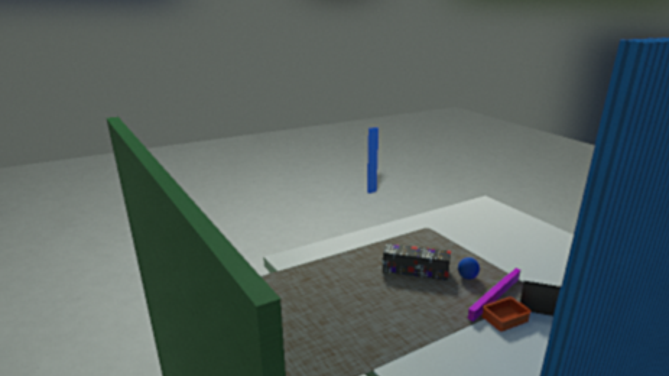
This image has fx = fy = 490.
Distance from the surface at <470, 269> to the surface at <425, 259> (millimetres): 99 mm
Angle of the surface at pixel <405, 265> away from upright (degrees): 0°
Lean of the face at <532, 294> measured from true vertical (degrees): 0°
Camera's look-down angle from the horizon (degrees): 21°
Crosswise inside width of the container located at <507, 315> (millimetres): 51 mm
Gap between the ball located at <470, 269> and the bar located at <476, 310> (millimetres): 51 mm
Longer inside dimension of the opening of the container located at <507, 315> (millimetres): 68 mm
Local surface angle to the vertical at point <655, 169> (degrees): 0°
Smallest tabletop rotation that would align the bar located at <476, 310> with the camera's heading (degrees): 44°
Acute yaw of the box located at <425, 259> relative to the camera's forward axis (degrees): 74°
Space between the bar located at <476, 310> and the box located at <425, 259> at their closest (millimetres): 102 mm
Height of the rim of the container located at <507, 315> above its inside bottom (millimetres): 19 mm
